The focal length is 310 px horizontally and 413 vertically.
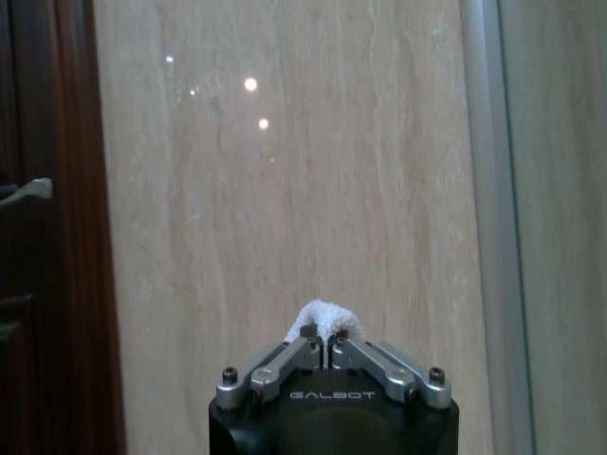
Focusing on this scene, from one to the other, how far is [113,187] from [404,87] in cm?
39.6

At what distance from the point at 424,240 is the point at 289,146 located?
0.663ft

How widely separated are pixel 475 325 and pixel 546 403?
0.372 ft

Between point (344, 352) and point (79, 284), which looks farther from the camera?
point (79, 284)

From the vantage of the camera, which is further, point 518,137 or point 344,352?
point 518,137

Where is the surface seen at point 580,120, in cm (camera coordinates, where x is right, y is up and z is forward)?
(37.1, 11.4, 41.4)

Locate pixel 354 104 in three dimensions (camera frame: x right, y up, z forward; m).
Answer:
(0.062, 0.128, 0.409)

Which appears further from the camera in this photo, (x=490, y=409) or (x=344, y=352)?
(x=490, y=409)

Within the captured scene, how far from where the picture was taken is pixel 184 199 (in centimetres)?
39.7

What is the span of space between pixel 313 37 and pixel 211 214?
0.222 meters

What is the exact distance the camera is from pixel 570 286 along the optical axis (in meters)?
0.401

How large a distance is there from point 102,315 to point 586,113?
0.666 m

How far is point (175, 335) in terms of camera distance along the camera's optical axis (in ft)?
1.287

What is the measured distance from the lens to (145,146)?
396 mm

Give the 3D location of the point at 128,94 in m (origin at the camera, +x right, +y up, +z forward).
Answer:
(-0.234, 0.136, 0.397)

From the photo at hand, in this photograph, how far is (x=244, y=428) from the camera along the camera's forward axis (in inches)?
4.16

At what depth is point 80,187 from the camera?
1.236 feet

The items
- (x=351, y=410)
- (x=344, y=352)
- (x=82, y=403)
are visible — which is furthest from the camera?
(x=82, y=403)

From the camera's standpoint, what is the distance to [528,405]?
1.239ft

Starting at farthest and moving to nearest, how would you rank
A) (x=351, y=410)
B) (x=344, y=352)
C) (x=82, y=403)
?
(x=82, y=403)
(x=344, y=352)
(x=351, y=410)

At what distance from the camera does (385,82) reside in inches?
16.20

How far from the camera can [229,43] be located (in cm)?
40.4

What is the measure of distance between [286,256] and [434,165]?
21.8 cm
